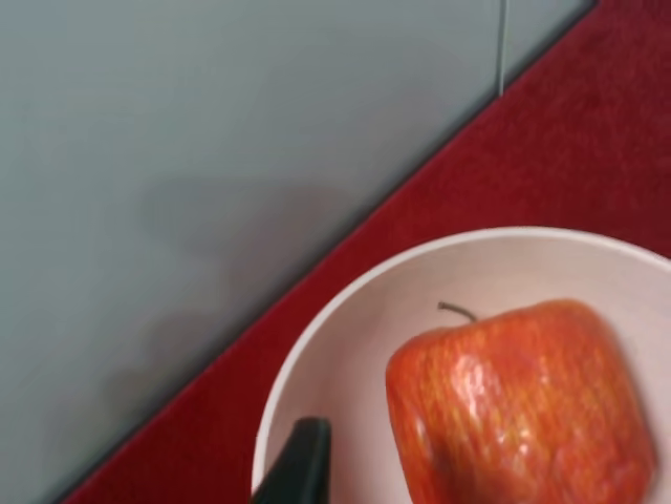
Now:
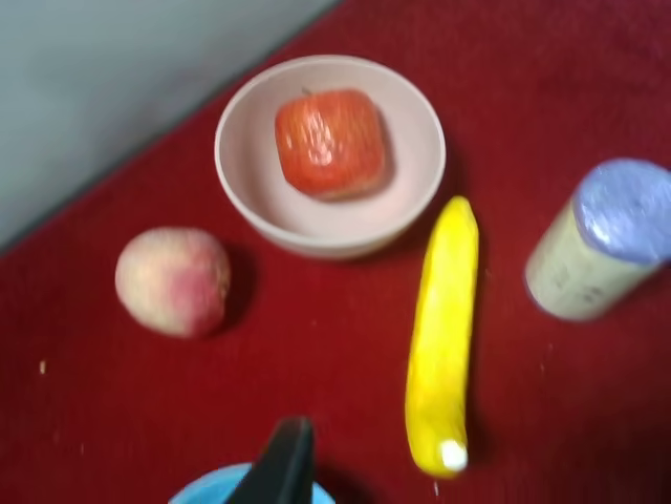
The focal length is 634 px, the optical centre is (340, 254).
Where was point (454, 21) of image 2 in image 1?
out of view
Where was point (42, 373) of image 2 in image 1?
out of view
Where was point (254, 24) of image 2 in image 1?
[336, 175]
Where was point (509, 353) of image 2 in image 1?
out of view
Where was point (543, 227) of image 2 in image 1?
out of view
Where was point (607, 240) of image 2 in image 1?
out of view
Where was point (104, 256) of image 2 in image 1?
out of view
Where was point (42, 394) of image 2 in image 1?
out of view
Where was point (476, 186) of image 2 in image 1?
out of view
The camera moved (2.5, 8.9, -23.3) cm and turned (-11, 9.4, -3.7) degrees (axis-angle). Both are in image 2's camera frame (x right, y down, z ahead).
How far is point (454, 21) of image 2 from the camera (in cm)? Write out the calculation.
Same point in image 1: out of view, so can't triangulate
Depth ≈ 55.1 cm
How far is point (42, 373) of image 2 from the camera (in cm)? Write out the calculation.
Same point in image 1: out of view, so can't triangulate
Depth ≈ 39.4 cm
